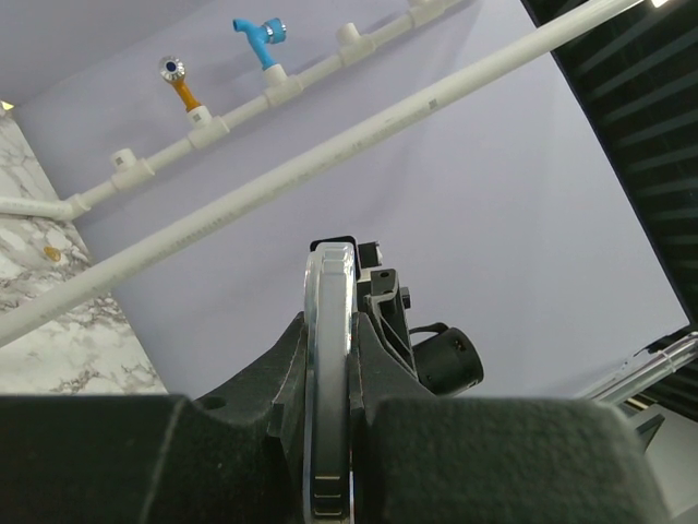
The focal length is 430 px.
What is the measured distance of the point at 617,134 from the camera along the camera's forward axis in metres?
2.424

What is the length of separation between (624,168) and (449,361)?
2.714 m

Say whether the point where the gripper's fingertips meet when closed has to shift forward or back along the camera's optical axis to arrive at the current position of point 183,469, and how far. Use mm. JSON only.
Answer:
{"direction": "back", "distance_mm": 108}

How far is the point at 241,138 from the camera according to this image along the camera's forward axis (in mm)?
804

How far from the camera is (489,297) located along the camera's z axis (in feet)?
2.676

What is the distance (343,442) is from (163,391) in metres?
0.754

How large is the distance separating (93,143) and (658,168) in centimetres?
265.4

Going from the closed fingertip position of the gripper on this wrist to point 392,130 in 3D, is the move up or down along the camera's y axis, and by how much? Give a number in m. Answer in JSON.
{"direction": "up", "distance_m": 0.148}

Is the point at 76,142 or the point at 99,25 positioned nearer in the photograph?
the point at 99,25

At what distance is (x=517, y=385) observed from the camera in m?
0.822

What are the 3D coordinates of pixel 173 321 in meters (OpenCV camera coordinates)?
(-0.339, 0.102, 0.808)

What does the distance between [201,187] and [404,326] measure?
625 millimetres

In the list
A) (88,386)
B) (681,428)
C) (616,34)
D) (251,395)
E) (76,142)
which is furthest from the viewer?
(681,428)

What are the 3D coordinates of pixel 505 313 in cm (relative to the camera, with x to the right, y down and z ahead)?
(29.3, 8.9, 81.7)

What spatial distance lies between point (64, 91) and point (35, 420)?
0.982 metres

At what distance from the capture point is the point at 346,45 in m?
0.736

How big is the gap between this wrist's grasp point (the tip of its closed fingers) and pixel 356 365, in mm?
53

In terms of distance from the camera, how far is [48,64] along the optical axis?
74.5 centimetres

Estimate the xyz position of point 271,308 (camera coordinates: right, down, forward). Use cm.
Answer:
(-15.5, 7.8, 81.3)

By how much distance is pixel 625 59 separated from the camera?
2142 mm

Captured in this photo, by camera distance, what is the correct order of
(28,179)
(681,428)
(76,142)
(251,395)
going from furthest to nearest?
(681,428) → (76,142) → (28,179) → (251,395)

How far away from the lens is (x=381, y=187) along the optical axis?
31.76 inches

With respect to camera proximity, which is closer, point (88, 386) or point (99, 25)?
point (88, 386)

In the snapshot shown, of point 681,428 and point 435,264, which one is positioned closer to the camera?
point 435,264

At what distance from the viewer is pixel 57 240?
2.255 ft

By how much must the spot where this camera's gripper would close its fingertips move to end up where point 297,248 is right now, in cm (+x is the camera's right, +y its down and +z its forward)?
(-9.8, -5.5, 66.1)

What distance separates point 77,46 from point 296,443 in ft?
2.974
